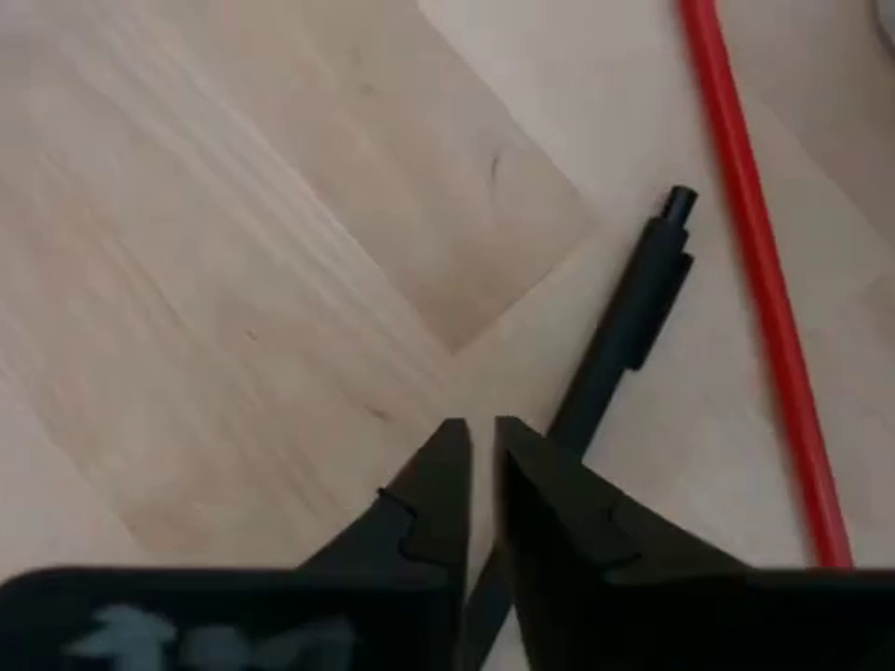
A sideways reach starts at the red pencil near (763, 280) and ends at the black pen near (623, 327). Which image direction is that, right or left?
A) left
B) right
A

Would a gripper starting at the left edge of the image have less or more risk of hitting the red pencil near (763, 280) than one at the right edge?
A) less
B) more
A

